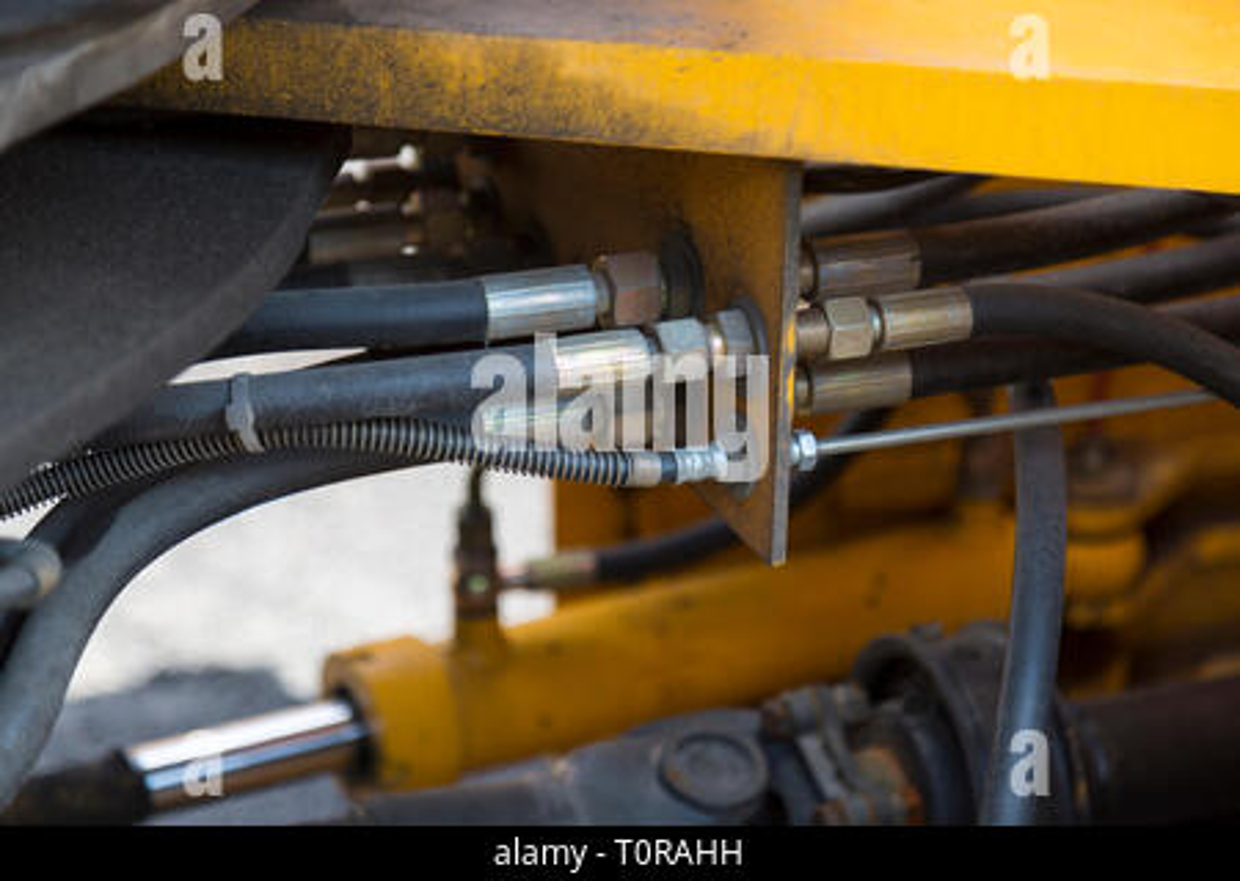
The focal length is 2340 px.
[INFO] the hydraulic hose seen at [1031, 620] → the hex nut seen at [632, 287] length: 273 mm
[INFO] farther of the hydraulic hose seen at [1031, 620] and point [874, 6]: the hydraulic hose seen at [1031, 620]
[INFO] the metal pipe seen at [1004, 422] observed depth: 1096 mm
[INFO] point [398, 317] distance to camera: 962 mm
